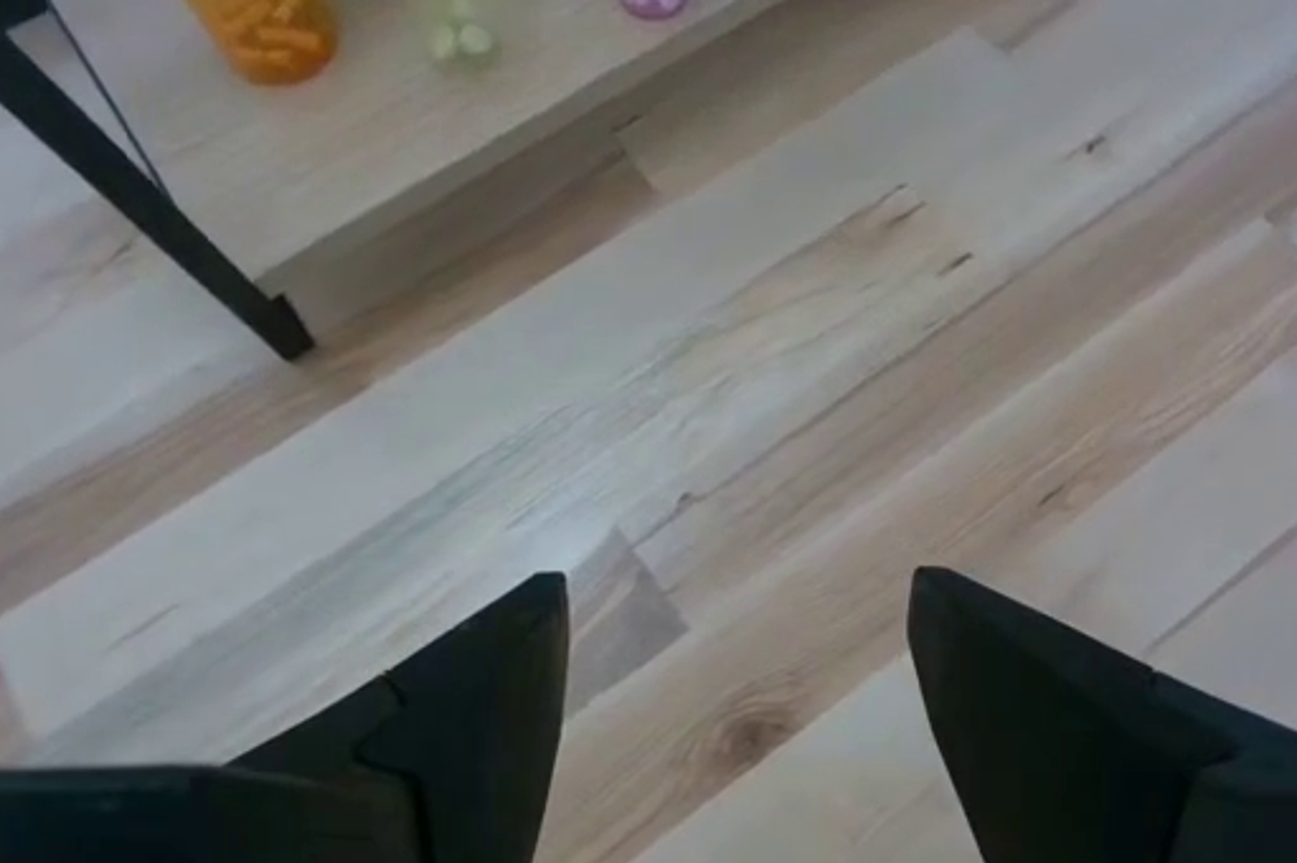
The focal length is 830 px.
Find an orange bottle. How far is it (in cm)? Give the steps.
Pixel: (275, 36)
Opposite edges: (217, 41), (336, 41)
Size in pixels = 336 - 217 = 119 px
Physical size ≈ 3.6 cm
Depth = focal length × physical size / size in pixels = 830 × 3.6 / 119 = 25.1 cm
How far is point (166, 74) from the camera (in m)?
0.268
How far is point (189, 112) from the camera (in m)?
0.264
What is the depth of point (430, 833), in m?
0.061
